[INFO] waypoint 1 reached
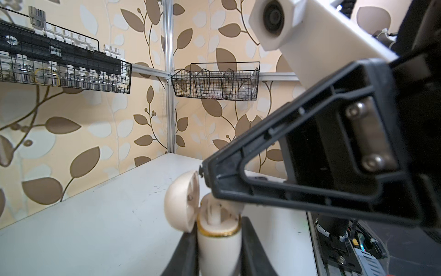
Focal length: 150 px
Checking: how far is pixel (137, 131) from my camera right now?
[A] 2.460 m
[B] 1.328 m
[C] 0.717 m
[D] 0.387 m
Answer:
C
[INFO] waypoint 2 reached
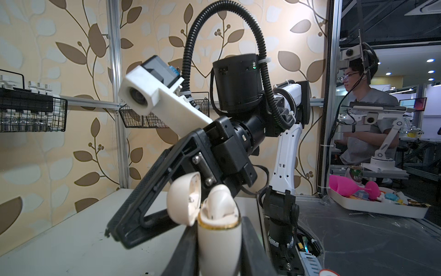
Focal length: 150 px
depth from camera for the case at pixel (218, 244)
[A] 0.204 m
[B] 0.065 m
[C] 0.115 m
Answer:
B
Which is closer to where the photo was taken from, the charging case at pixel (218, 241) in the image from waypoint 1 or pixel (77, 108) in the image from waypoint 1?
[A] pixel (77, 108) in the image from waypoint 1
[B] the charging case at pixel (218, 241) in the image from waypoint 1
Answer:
B
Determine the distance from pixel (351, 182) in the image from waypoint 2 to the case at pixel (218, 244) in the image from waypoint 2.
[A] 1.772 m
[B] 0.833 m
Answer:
B
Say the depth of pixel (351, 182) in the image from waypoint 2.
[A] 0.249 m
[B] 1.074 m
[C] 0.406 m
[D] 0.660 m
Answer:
D
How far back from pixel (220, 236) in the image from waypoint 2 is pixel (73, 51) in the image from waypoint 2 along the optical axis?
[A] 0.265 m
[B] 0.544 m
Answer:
B
